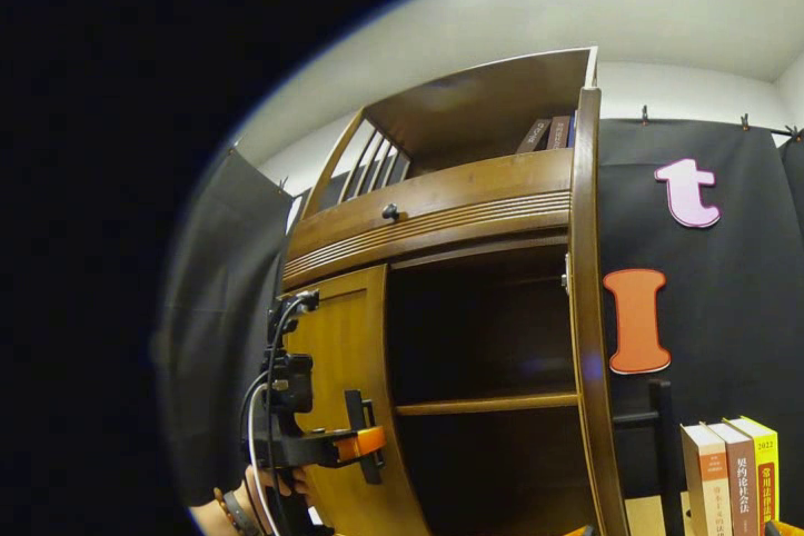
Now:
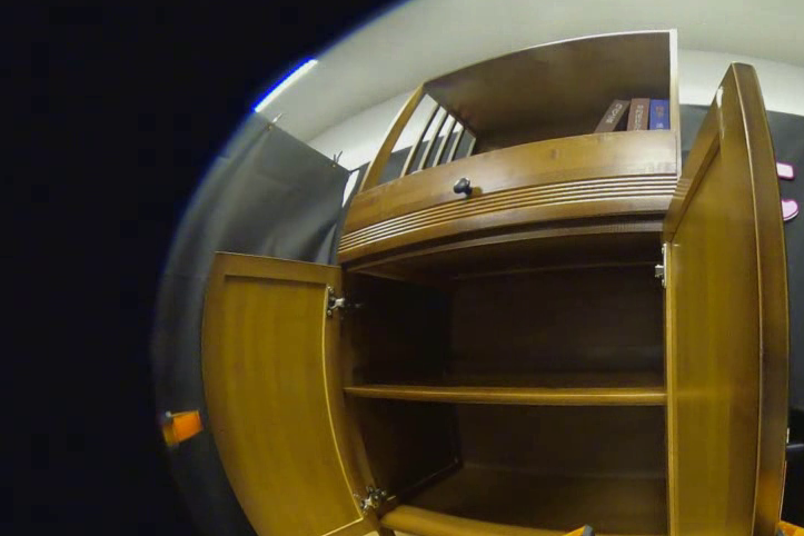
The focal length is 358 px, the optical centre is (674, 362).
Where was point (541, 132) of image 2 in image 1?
[470, 153]
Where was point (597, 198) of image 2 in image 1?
[515, 215]
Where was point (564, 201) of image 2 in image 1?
[484, 220]
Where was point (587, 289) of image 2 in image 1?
[514, 304]
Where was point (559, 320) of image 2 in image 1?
[489, 336]
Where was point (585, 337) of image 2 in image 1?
[514, 350]
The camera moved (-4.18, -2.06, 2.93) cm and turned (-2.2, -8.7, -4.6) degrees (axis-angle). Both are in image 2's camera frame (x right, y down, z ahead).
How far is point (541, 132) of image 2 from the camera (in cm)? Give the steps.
Same point in image 1: (470, 153)
Lens distortion: too large to triangulate
Depth: about 87.5 cm
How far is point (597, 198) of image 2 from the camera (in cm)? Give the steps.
Same point in image 1: (515, 215)
Lens distortion: too large to triangulate
Depth: about 39.9 cm
